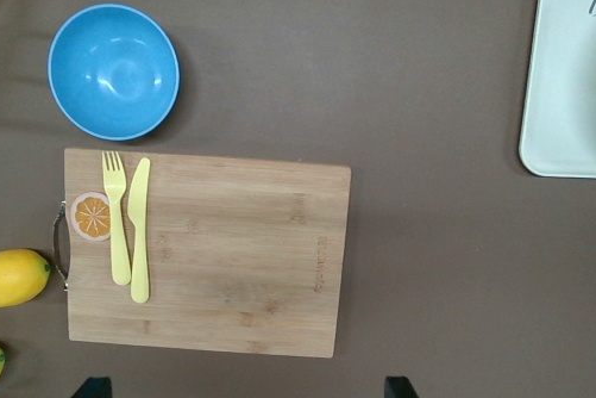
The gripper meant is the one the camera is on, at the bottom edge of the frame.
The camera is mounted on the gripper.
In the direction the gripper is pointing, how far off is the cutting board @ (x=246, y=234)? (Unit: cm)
Approx. 38 cm
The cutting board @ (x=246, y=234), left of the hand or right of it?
Left
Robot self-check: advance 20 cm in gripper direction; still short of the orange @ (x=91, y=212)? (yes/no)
Yes
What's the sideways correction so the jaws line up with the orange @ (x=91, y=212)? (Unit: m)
0.21 m left
